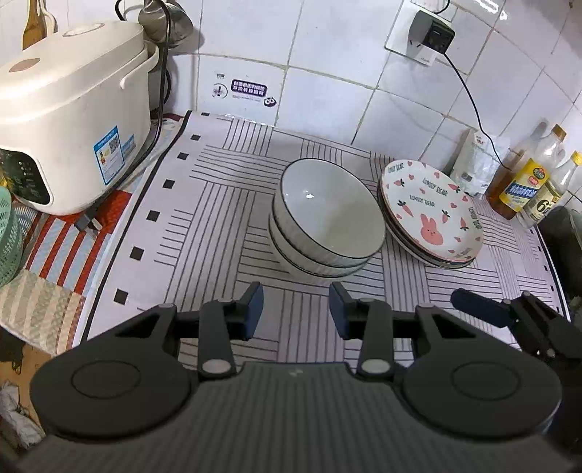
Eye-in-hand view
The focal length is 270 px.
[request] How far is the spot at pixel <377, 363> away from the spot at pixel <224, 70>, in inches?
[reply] Best guess: 17.7 inches.
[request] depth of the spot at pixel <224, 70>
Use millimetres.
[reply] Around 379 millimetres.
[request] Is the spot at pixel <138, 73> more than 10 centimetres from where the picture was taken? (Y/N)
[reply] Y.
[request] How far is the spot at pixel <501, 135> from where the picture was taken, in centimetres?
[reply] 41.3 centimetres or so.
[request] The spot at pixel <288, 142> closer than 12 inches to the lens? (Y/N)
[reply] N.
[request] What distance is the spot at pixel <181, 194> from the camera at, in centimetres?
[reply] Somewhere near 34.0 centimetres.
